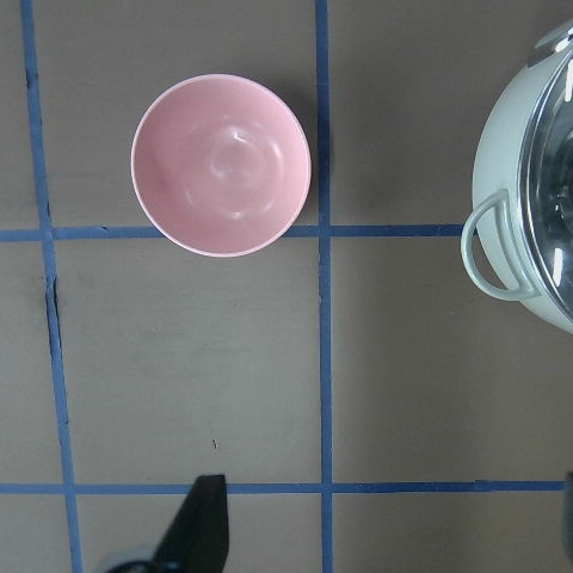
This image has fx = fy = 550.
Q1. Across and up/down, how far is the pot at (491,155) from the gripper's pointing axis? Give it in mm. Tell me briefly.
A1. Go 89 mm to the right and 127 mm up.

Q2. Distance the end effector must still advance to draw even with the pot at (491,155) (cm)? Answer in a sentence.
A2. Ignoring sideways offset, the pot at (491,155) is ahead of the fingertips along the gripper's pointing direction by 25.1 cm.

